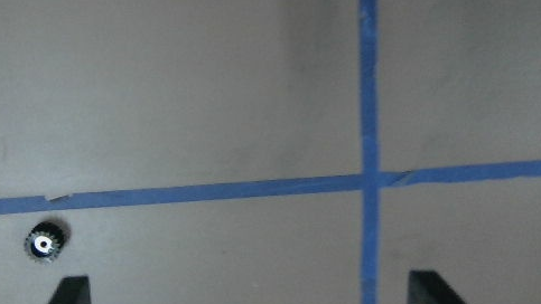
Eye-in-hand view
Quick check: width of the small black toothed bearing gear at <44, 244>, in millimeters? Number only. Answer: 21
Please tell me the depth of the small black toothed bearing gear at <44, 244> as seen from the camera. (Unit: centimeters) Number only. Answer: 31.3
